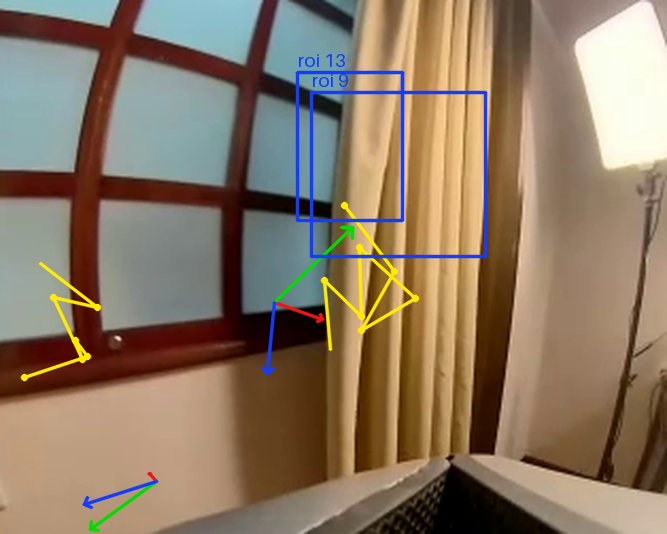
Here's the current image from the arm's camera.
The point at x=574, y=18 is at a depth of 108.0 centimeters.
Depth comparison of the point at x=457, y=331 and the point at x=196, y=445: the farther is the point at x=457, y=331.
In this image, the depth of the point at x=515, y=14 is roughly 83.4 centimeters.
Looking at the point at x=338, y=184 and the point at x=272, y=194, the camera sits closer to the point at x=338, y=184.
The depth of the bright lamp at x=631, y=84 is 52.1 centimeters.
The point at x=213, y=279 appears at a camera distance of 68.1 centimeters.
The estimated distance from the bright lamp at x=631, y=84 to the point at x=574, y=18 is 105.1 centimeters.
